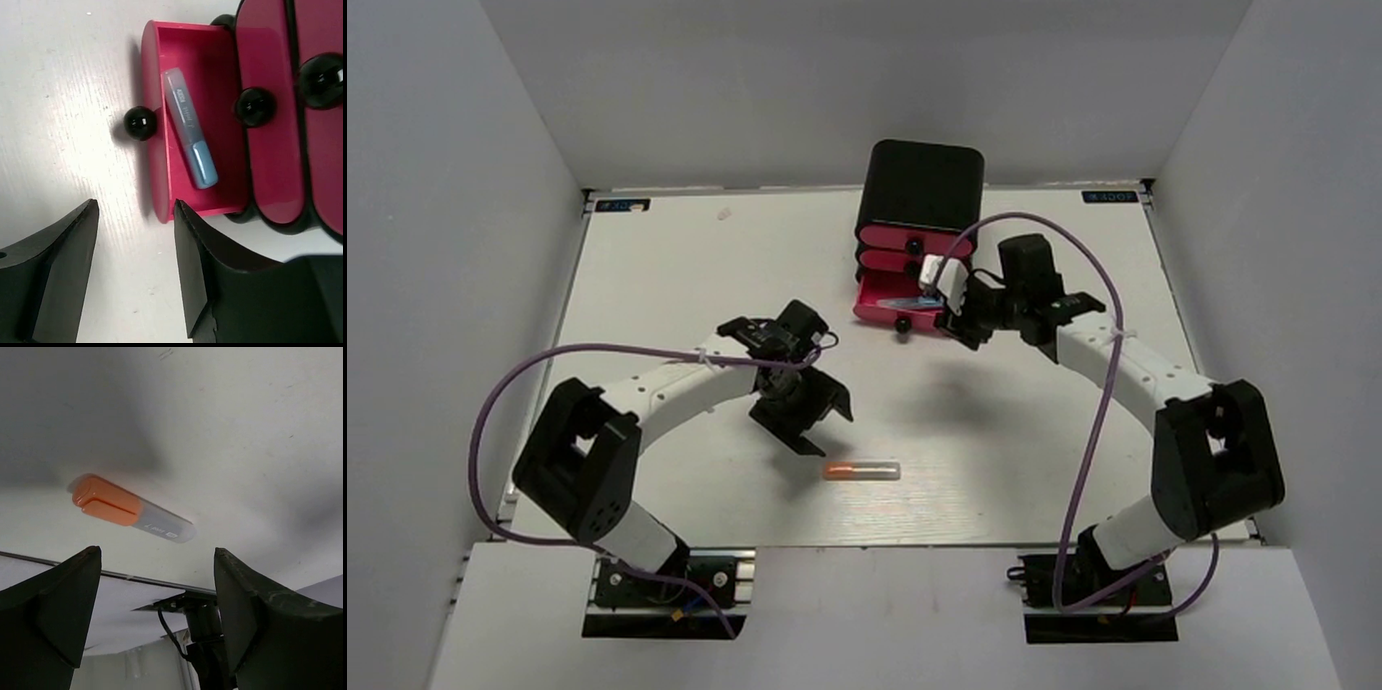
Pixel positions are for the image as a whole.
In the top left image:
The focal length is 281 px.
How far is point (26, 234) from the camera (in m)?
0.241
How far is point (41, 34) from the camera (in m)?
0.249
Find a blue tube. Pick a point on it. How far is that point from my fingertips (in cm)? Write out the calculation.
Where the fingertips would meet: at (135, 207), depth ≈ 14.9 cm
Blue tube: at (191, 130), depth ≈ 26.5 cm
Ahead = object depth − fingertip depth = 26.5 − 14.9 = 11.6 cm
Right of the fingertips ≈ 4.8 cm
Down from the fingertips ≈ -5.9 cm
Distance = √(ahead² + right² + down²) = √(11.6² + 4.8² + (-5.9)²) = 13.9 cm
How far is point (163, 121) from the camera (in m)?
0.229
